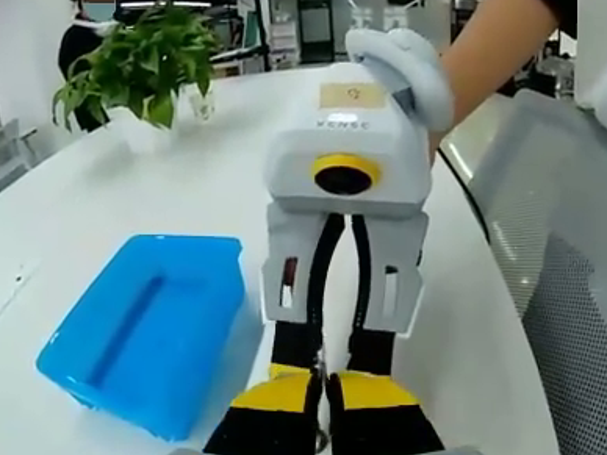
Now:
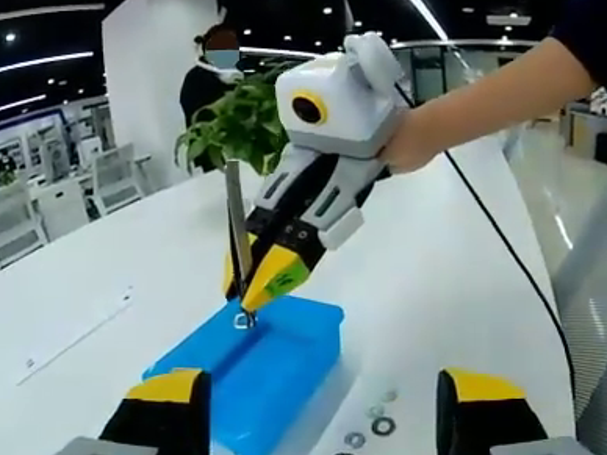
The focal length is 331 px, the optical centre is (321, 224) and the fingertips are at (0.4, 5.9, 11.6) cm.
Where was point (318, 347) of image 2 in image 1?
[218, 290]
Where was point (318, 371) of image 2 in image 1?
[224, 319]
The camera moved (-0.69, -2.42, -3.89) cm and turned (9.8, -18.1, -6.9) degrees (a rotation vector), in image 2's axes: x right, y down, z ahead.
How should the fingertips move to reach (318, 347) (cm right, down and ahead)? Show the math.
Same point in image 1: (218, 290)
Lens distortion: small
Corrected for the turn = (218, 290) rotated by (-9.8, 18.1, 6.9) degrees = (313, 340)
Disparity in y = 340 − 347 = -7 px, too small to triangulate
Estimated depth ≈ 27.3 cm
Right of the camera ≈ -0.3 cm
Down from the camera ≈ 10.7 cm
Offset = (right, down, depth) − fingertips = (-0.3, 10.7, 27.3) − (0.4, 5.9, 11.6) = (-0.7, 4.8, 15.7) cm
Between the fingers? no
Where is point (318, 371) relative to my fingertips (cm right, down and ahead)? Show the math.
Same point in image 1: (224, 319)
Lens distortion: small
Corrected for the turn = (224, 319) rotated by (-9.8, 18.1, 6.9) degrees = (314, 372)
Disparity in x = 314 − 318 = -4 px, too small to triangulate
Estimated depth ≈ 27.8 cm
Right of the camera ≈ -0.3 cm
Down from the camera ≈ 13.3 cm
Offset = (right, down, depth) − fingertips = (-0.3, 13.3, 27.8) − (0.4, 5.9, 11.6) = (-0.7, 7.4, 16.2) cm
Between the fingers? no
